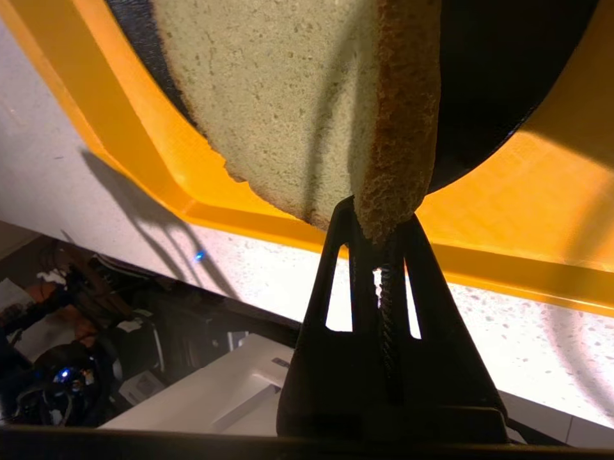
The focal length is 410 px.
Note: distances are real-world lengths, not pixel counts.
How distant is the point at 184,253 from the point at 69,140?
0.150 m

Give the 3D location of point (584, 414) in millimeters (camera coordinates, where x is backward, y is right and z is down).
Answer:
(-209, 149, 99)

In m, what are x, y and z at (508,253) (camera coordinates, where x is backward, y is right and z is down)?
(-0.172, 0.087, 0.010)

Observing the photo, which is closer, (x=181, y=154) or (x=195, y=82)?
(x=195, y=82)

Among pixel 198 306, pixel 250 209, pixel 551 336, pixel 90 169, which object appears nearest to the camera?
pixel 551 336

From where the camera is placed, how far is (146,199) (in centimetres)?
37.9

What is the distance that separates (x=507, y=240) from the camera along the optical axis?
0.553 feet

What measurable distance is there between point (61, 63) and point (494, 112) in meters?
0.256

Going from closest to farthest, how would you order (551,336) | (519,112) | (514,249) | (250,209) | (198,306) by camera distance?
(519,112), (514,249), (551,336), (250,209), (198,306)

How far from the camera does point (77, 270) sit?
3.350 ft

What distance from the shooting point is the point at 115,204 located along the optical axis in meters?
0.435

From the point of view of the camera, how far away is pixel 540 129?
0.134 m

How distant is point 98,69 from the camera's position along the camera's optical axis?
0.878 ft

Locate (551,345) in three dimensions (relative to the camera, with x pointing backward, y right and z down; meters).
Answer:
(-0.194, 0.120, 0.057)

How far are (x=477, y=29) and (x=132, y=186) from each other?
33.9cm

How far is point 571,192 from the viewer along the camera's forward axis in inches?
5.53

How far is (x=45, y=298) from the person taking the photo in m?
1.374

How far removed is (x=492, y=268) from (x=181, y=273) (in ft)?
1.148

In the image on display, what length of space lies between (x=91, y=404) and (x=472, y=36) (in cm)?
70.8

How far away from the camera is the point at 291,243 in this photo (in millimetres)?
248

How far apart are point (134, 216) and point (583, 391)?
398mm

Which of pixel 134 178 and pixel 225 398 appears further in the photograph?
pixel 225 398
